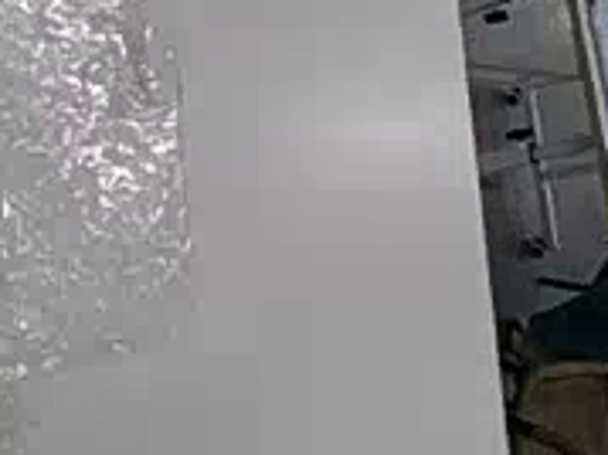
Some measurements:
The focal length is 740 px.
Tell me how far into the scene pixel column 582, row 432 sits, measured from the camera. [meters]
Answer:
1.459
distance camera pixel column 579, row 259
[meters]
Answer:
2.456
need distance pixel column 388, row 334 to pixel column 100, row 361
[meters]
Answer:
0.184
